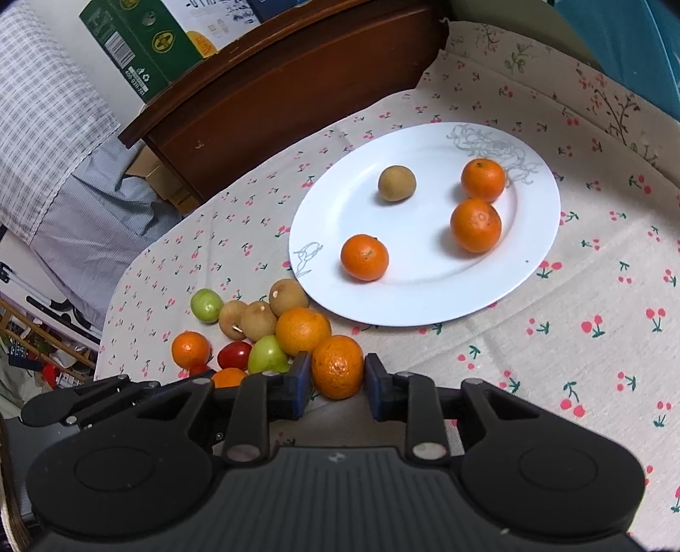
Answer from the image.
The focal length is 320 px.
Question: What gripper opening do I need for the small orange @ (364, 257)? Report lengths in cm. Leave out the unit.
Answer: 3.0

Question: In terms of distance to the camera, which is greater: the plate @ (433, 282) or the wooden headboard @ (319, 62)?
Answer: wooden headboard

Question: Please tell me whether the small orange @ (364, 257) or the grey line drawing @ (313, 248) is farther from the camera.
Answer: grey line drawing

